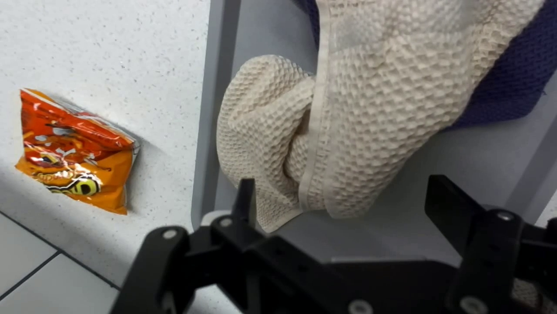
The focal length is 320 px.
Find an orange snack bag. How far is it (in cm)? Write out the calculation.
Pixel: (78, 152)
Edge pixels: (56, 192), (89, 112)
Span in the image = sqrt((89 - 56)**2 + (192 - 112)**2) = 87 px
True span ~ 8.7 cm
Distance = focal length * true span / span in the image = 320 * 8.7 / 87 = 32.0 cm
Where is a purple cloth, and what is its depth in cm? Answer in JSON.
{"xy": [509, 83], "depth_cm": 22.7}
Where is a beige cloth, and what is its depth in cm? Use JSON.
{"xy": [378, 100], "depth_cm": 14.6}
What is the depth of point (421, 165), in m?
0.286
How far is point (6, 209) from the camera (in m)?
0.417
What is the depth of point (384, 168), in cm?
15.6
